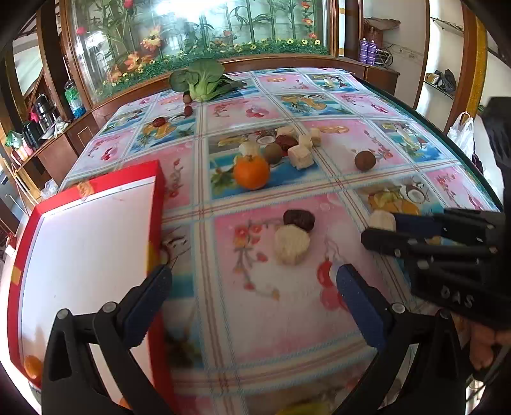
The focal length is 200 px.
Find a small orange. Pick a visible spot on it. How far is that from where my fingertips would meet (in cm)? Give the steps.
Where the fingertips would meet: pixel (252, 261), depth ≈ 13.1 cm
Small orange: pixel (251, 172), depth ≈ 17.9 cm
Ahead = object depth − fingertip depth = 17.9 − 13.1 = 4.8 cm
Right of the fingertips ≈ -0.2 cm
Down from the fingertips ≈ -7.0 cm
Straight-line distance = √(ahead² + right² + down²) = √(4.8² + (-0.2)² + (-7.0)²) = 8.5 cm
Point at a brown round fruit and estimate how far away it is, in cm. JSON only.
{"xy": [364, 160], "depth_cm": 19.3}
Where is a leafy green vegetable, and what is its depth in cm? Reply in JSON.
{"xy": [204, 79], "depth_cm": 34.8}
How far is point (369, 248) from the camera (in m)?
0.13
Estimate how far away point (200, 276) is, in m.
0.14
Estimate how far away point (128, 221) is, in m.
0.18
